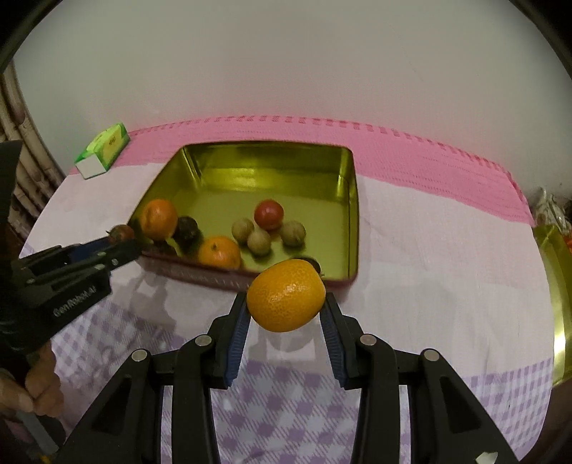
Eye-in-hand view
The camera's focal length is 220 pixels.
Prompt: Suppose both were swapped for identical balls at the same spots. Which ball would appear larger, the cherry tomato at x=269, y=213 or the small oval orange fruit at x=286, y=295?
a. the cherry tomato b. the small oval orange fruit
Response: b.

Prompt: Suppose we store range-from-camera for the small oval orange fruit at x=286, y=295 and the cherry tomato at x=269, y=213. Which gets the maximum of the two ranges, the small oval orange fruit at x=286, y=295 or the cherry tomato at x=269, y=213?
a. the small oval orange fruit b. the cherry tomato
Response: b.

